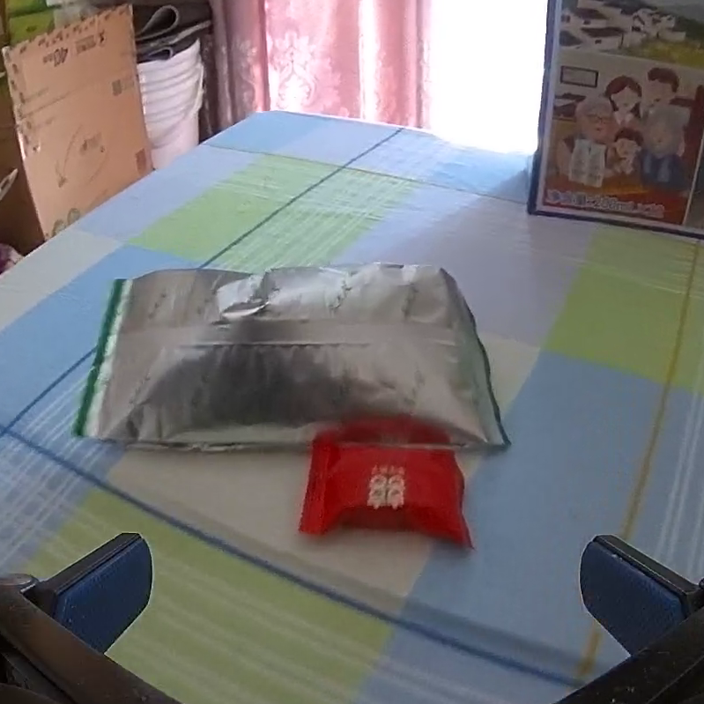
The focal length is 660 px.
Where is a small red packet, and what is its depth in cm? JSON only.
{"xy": [360, 486], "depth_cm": 25.2}
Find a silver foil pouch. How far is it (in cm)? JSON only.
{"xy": [209, 359], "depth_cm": 27.9}
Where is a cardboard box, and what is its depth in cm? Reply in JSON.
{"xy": [52, 108], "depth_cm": 97.6}
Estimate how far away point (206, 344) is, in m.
0.280
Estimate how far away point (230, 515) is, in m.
0.266
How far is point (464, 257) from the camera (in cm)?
41.5
